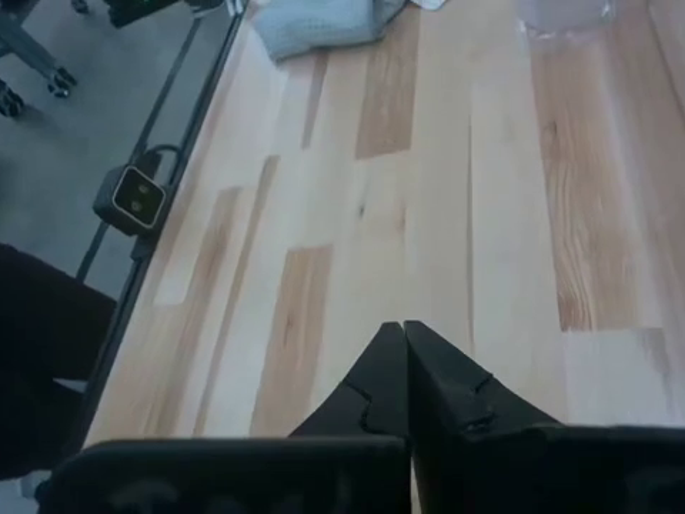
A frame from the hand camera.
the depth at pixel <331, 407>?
6.5 cm
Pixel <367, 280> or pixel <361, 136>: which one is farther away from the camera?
pixel <361, 136>
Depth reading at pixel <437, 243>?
28.5 cm
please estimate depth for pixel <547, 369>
22.1 cm
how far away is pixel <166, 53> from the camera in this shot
278.3 cm
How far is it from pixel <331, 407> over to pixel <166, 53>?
317.0 cm
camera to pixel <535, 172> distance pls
28.1 cm
